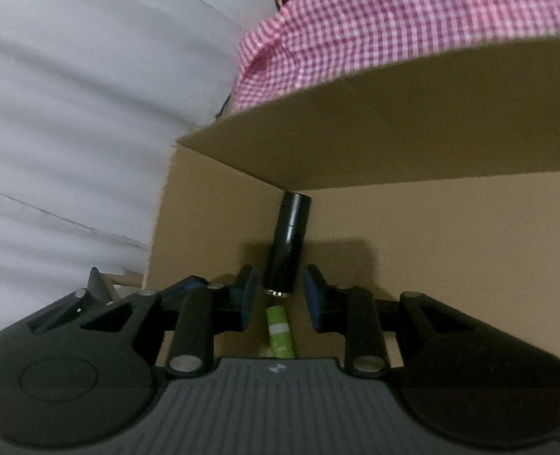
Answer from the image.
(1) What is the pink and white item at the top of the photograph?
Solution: It is a piece of checked fabric.
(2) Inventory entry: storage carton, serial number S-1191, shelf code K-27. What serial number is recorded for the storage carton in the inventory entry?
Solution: The recorded serial number is S-1191.
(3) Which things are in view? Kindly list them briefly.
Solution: Box, black cylinder, green cylindrical object, checked fabric, pale glossy material, black gripper
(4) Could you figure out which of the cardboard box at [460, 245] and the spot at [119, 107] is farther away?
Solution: spot at [119, 107]
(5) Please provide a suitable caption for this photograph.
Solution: A black gripper reaches into a brown box that holds small cylindrical objects.
